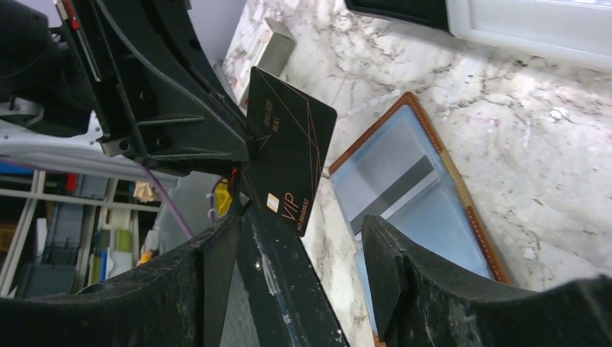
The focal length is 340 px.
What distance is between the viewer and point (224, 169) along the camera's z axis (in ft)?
1.63

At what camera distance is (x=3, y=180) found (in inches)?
88.11

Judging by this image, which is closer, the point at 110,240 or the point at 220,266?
the point at 220,266

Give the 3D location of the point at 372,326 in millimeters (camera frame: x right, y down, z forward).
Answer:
(49, 113, 246)

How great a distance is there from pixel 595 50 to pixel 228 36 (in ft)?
2.15

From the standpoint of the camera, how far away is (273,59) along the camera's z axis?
17.07 inches

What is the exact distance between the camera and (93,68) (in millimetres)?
198

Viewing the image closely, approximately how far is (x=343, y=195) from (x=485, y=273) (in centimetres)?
13.3

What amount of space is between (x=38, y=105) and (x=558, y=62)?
1.176 ft

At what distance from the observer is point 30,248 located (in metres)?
2.12

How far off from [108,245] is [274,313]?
2.32m

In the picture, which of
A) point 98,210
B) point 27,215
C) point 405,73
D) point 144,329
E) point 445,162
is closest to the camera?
point 144,329

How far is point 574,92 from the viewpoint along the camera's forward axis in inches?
6.49

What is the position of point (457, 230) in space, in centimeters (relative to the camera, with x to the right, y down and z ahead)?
(8.7, 3.3, 19.1)

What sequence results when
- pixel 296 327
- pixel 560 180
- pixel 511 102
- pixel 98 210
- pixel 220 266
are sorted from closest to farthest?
1. pixel 220 266
2. pixel 560 180
3. pixel 511 102
4. pixel 296 327
5. pixel 98 210

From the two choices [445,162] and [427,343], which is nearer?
[427,343]

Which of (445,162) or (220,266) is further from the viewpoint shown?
(445,162)

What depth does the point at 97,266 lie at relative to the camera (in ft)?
6.97

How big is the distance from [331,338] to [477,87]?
22.5 cm

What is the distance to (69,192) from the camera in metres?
2.34

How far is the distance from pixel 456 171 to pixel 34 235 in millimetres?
2722

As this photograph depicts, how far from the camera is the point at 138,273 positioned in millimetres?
83

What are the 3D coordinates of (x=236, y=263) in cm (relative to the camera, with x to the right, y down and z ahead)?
(-9.4, 12.3, 46.1)
